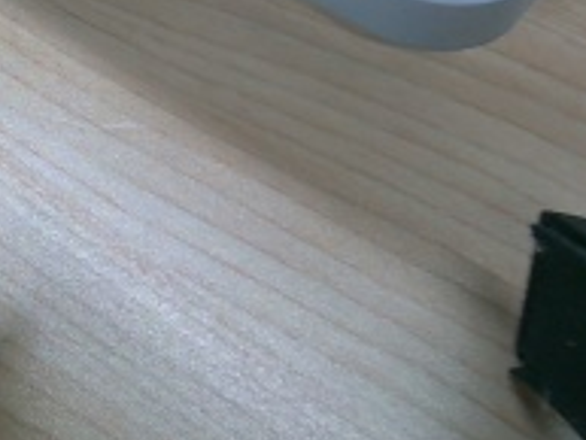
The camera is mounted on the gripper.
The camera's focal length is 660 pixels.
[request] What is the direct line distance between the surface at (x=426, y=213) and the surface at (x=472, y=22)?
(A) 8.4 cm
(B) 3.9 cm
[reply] B
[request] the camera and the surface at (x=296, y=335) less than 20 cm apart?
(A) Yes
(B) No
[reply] A
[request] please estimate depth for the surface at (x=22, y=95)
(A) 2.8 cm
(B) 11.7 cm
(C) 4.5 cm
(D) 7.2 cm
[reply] B
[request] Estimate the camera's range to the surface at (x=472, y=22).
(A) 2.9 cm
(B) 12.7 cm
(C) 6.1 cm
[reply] B
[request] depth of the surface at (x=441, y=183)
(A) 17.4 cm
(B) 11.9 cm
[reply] B
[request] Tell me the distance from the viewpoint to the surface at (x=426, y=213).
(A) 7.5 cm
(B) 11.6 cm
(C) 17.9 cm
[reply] B
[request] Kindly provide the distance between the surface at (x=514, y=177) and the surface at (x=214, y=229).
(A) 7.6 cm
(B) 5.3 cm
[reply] B
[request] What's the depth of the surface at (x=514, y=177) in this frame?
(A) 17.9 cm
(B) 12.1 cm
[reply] B
